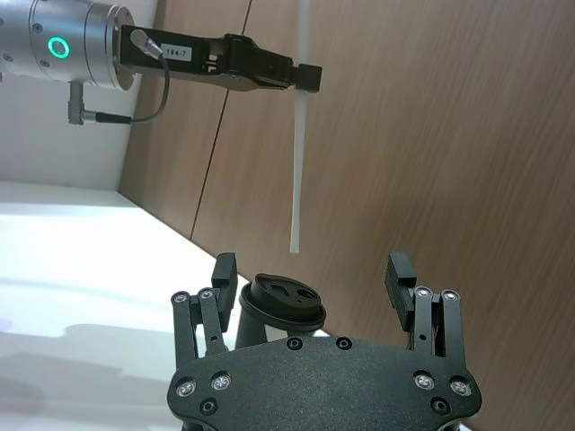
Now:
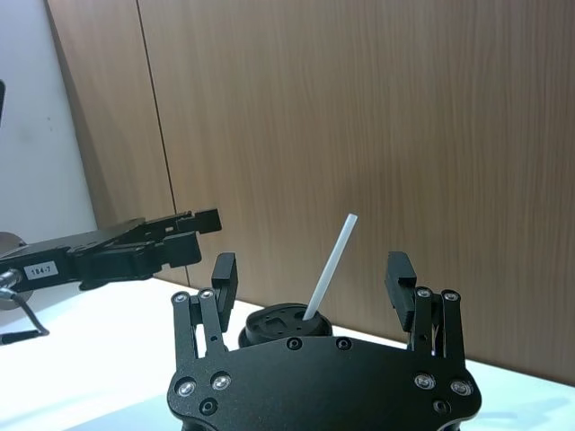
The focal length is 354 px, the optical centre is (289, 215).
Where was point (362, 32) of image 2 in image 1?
[452, 80]
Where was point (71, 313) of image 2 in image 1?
[80, 220]
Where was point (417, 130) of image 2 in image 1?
[465, 182]
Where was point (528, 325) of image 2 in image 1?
[494, 388]
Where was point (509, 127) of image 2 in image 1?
[548, 209]
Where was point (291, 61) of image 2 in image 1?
[378, 80]
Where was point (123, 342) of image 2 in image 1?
[121, 262]
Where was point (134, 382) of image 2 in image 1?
[124, 297]
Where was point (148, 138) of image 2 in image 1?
[214, 96]
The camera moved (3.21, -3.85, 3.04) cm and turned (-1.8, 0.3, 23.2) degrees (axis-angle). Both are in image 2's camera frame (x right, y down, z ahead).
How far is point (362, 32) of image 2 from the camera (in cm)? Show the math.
Match in image 1: (452, 80)
Lens distortion: small
Without the rotation = (452, 80) rotated by (1.8, -0.3, -23.2) degrees = (383, 14)
Shift in x = 383 - 362 = 21 px
Pixels from centre = 383 - 289 = 94 px
Depth = (focal length × move right - pixels from centre × move ahead) / shift = (354 × 3.21 - 94 × 3.04) / 21 = (1136.34 - 285.76) / 21 = 850.58 / 21 = 40.5 cm
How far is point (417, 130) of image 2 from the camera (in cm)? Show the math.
Match in image 1: (465, 182)
Lens distortion: small
Without the rotation = (465, 182) rotated by (1.8, -0.3, -23.2) degrees = (434, 104)
Shift in y = 104 - 130 = -26 px
Pixels from centre = 104 - 215 = -111 px
Depth = (focal length × move down - pixels from centre × move ahead) / shift = (354 × (-3.85) - (-111) × 3.04) / (-26) = (-1362.9 - (-337.44)) / (-26) = -1025.46 / (-26) = 39.4 cm
